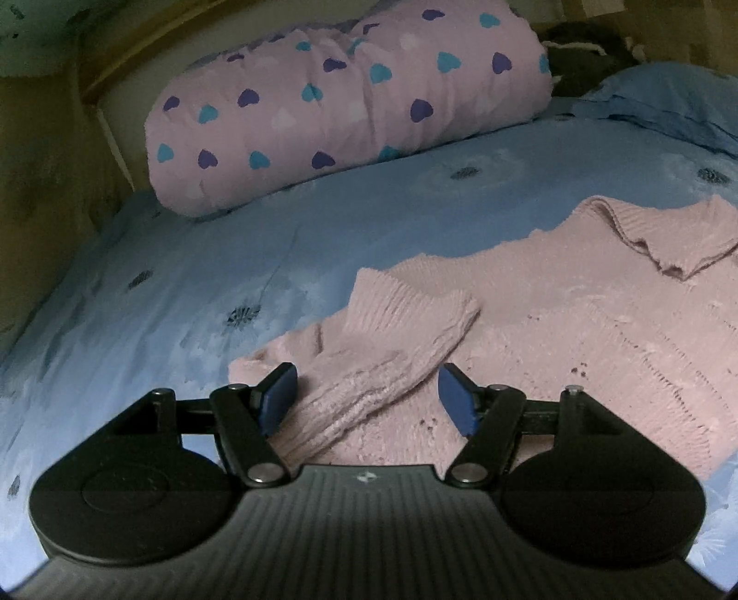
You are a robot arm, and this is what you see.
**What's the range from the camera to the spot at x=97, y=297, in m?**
It's 0.578 m away.

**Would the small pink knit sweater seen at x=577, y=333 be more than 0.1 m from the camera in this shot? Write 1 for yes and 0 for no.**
1

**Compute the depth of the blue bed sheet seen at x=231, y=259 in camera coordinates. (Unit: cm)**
Around 47.0 cm.

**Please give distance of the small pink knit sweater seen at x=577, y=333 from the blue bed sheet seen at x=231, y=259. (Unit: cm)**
roughly 44.5 cm

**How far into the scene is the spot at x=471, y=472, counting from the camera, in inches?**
It's 2.4 in away.

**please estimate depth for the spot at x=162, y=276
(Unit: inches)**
The depth is 20.6 in.

